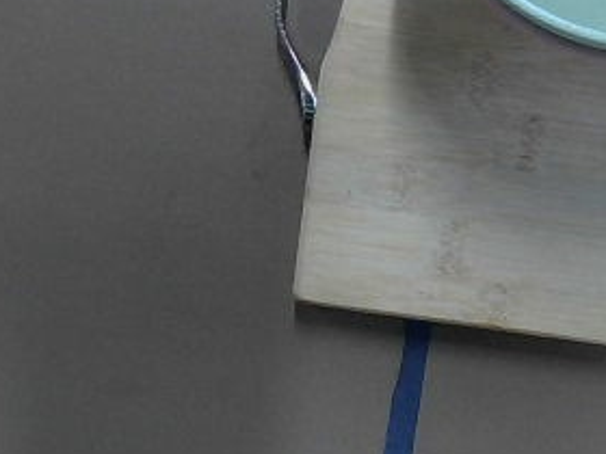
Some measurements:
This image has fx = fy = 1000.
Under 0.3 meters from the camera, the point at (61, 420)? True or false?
False.
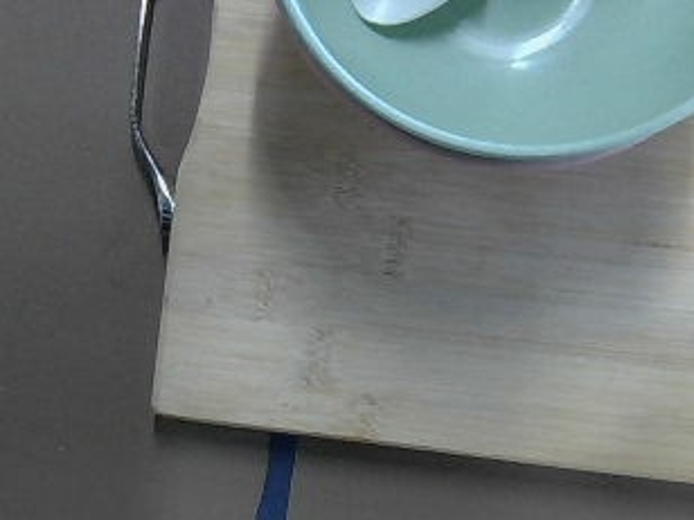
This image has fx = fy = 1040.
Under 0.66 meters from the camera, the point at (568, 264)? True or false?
True.
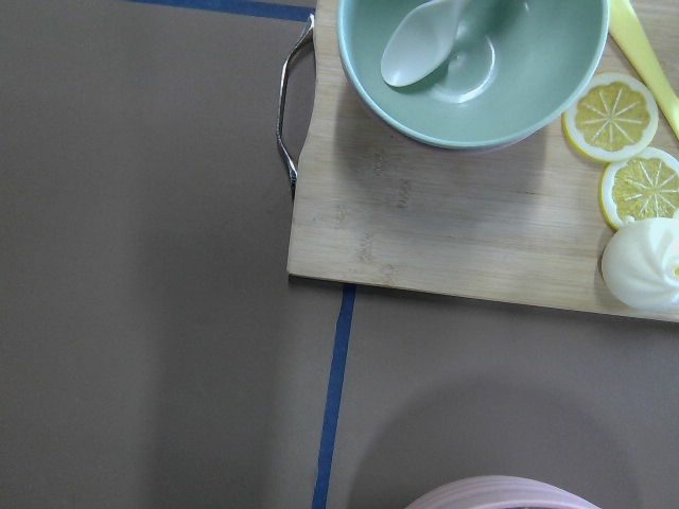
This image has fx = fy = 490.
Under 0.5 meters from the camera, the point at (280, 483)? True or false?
True.
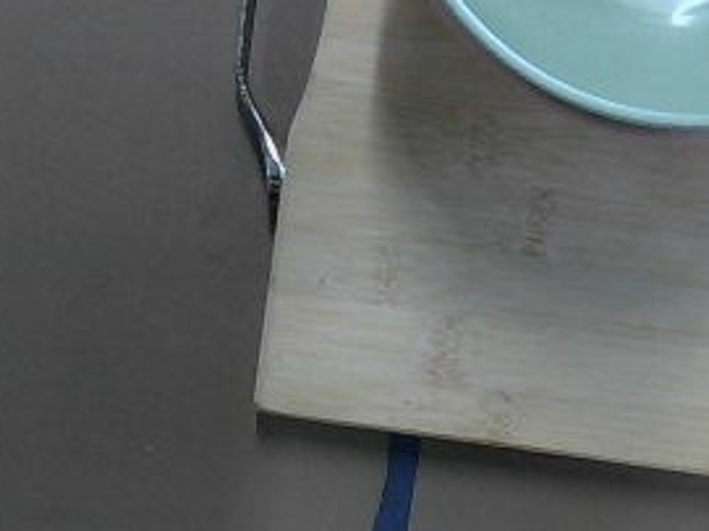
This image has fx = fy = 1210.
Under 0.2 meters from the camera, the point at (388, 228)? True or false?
False.
